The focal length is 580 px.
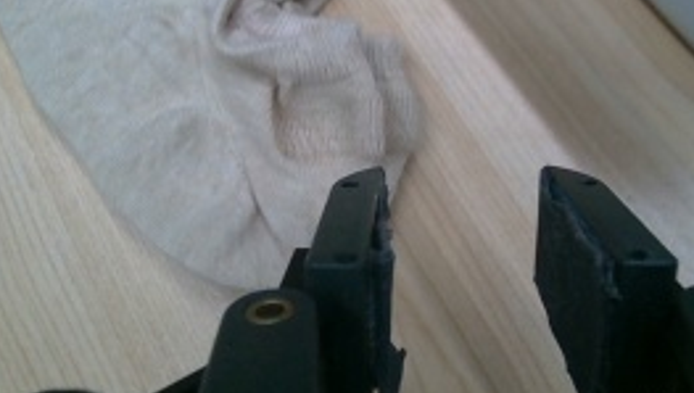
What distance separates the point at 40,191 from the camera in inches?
6.48

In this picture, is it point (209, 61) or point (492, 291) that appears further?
point (209, 61)

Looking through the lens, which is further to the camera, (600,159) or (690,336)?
(600,159)

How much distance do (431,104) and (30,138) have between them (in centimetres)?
11.2

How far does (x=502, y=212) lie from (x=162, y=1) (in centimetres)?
11.6

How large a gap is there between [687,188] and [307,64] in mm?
105

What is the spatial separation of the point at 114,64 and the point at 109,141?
23 mm

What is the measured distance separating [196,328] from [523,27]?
0.118 metres

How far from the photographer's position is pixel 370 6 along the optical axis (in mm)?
164

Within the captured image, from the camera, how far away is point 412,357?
14.0cm

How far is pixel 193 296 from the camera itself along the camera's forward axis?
5.95 inches

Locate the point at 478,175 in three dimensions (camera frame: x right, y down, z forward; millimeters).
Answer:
(35, -6, 148)

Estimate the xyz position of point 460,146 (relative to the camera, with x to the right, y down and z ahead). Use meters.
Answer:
(0.030, -0.013, 0.150)

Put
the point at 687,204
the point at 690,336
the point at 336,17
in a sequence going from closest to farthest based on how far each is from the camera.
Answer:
1. the point at 690,336
2. the point at 687,204
3. the point at 336,17

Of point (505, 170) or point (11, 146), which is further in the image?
point (11, 146)

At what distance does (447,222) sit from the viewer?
14.6cm

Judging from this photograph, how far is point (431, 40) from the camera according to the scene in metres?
0.158

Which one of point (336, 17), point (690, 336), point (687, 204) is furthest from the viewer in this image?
point (336, 17)

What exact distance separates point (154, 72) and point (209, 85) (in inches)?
0.68

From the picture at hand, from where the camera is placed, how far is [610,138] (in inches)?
5.68

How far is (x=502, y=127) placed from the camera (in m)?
0.149

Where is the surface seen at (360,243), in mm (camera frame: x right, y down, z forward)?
(2, 6, 77)

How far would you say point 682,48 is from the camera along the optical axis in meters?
0.147
